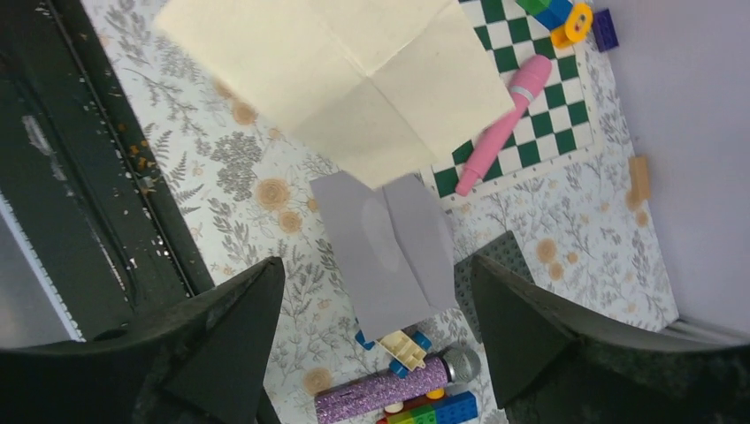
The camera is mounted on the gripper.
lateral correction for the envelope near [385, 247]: Right by 0.9cm.
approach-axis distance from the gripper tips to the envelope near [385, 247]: 20.9cm.
